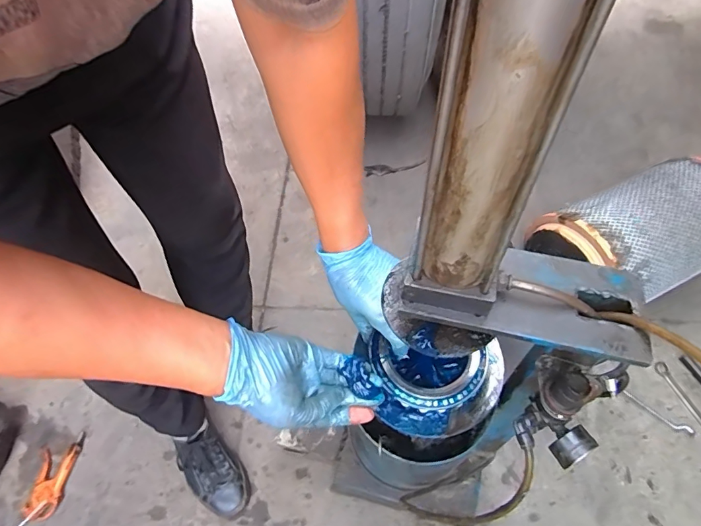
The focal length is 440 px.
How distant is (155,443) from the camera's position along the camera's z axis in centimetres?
93.4

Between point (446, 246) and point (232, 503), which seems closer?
point (446, 246)

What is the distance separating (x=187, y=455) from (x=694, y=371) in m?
1.09

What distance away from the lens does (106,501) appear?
2.869ft

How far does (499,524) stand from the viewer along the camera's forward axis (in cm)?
82.6

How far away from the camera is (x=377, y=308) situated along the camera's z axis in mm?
490

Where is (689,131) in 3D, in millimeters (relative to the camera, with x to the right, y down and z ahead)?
(1148, -444, 1443)

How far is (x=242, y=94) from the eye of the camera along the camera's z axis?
1.48 m

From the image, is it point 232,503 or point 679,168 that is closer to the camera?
point 232,503

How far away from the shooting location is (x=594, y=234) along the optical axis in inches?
34.28

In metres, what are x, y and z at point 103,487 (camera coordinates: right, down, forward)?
(-0.484, 0.441, 0.889)

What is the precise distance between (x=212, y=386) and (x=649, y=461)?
0.92m

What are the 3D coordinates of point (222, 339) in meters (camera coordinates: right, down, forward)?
(-0.109, 0.066, 0.382)

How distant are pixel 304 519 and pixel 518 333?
684 millimetres

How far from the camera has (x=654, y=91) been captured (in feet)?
5.02

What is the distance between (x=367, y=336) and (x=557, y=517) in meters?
0.62

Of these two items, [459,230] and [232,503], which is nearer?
[459,230]

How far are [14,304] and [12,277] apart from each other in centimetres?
1.8

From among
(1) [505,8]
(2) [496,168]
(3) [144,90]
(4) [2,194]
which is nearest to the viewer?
(1) [505,8]

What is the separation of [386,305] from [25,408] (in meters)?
0.95

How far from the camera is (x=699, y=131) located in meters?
1.43

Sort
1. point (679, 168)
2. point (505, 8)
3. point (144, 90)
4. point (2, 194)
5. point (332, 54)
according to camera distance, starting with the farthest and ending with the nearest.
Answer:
point (679, 168), point (144, 90), point (2, 194), point (332, 54), point (505, 8)

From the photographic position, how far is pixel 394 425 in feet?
1.67
